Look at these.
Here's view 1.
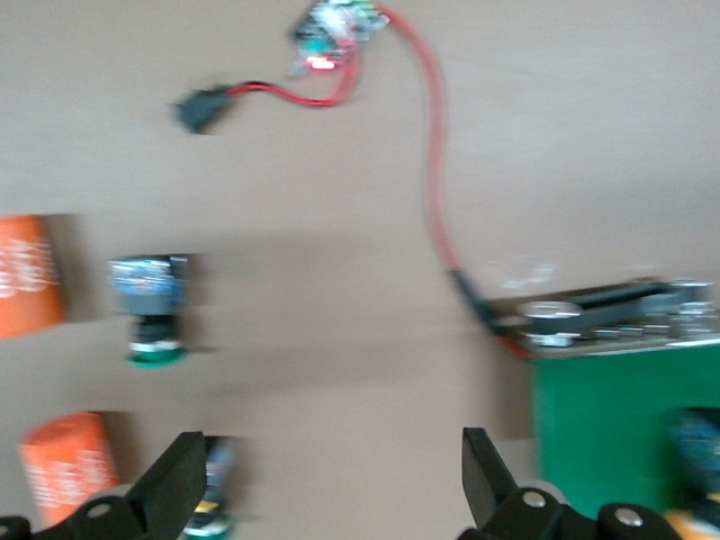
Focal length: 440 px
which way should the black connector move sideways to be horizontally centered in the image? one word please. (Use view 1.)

right

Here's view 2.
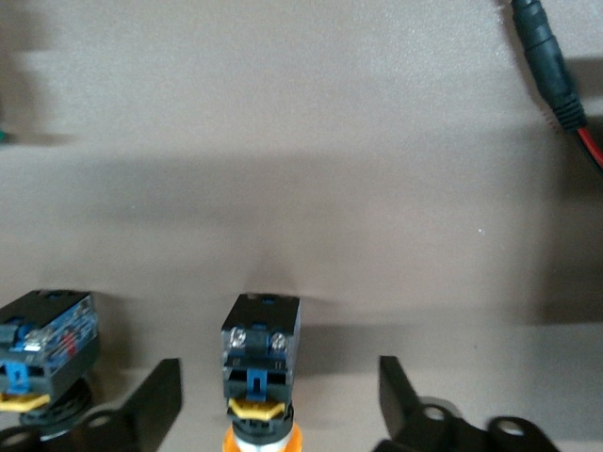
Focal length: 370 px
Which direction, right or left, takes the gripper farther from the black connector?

left

